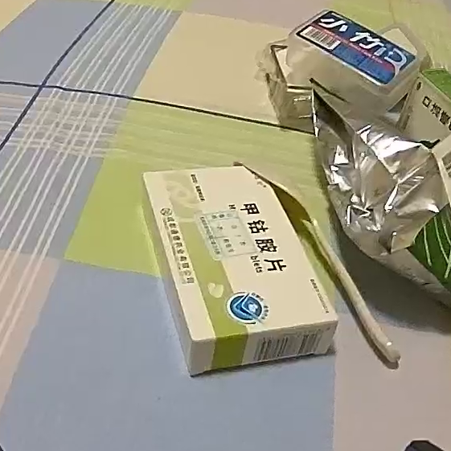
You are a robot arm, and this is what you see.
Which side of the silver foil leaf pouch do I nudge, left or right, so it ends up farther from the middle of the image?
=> left
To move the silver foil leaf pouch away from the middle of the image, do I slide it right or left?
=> right
